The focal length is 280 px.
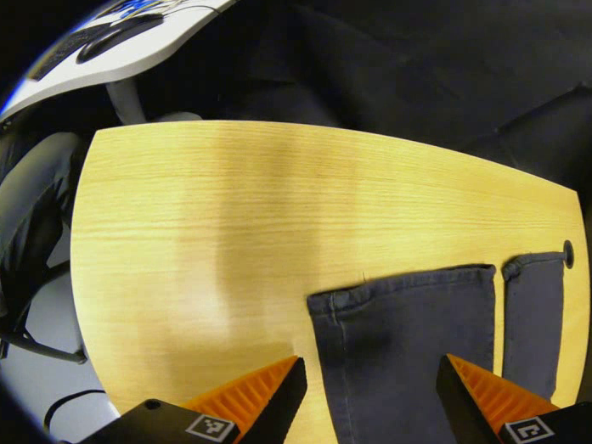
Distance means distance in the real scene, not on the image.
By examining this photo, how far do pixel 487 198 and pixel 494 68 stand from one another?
0.43m

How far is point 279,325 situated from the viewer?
7.04 inches

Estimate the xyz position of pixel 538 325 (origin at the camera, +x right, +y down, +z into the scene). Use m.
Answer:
(0.307, 0.151, 0.223)

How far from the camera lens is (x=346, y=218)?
0.21 metres

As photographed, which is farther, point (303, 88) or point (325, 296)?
point (303, 88)

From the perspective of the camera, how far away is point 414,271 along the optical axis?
21.1 centimetres

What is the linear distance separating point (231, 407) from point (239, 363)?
0.272ft

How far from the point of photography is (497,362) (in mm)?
205

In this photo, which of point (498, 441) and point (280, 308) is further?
point (280, 308)

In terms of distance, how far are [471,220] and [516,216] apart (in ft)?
0.32

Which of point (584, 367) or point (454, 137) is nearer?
point (584, 367)

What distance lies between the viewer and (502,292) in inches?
8.87

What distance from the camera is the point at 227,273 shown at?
0.594 ft

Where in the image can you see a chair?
(22, 224)

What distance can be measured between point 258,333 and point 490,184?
1.008 ft

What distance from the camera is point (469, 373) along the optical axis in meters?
0.09

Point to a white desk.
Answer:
(138, 43)

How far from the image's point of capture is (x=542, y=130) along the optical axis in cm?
41.0

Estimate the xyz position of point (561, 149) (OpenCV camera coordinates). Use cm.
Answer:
(57.4, -22.5, 37.9)
